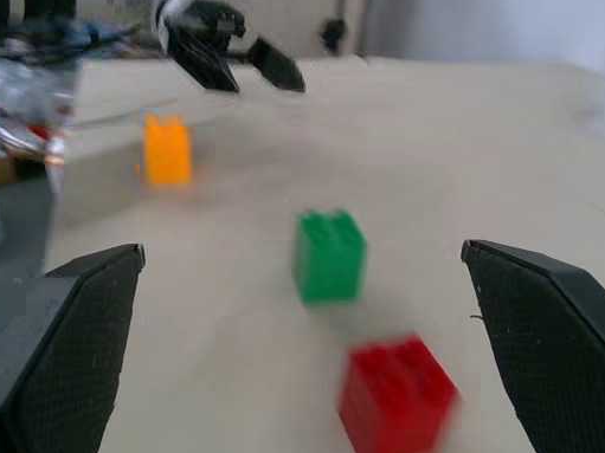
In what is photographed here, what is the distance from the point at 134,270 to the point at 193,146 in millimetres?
323

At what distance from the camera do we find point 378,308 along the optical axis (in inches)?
9.98

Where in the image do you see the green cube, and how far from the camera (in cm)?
(329,254), 23.7 cm

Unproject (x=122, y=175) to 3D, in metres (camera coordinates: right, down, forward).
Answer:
(-0.138, -0.039, 0.352)

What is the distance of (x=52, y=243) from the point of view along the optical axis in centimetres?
27.7

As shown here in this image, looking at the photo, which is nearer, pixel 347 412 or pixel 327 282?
pixel 347 412

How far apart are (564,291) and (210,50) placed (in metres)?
0.34

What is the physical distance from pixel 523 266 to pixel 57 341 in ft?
0.25

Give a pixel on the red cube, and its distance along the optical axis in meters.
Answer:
(396, 401), 0.161 meters

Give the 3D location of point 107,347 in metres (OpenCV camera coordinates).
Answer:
(-0.034, 0.021, 0.079)

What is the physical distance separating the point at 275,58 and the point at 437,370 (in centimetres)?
31.1

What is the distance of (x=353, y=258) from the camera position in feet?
0.79

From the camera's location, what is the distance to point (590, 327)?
6.7cm

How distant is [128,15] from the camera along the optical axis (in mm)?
370

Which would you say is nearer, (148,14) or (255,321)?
(255,321)

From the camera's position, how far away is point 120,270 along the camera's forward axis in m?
0.09

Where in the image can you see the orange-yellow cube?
(167, 150)

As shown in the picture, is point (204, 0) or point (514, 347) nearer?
point (514, 347)

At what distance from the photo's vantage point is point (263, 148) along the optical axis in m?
0.41

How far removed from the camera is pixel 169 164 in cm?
34.1
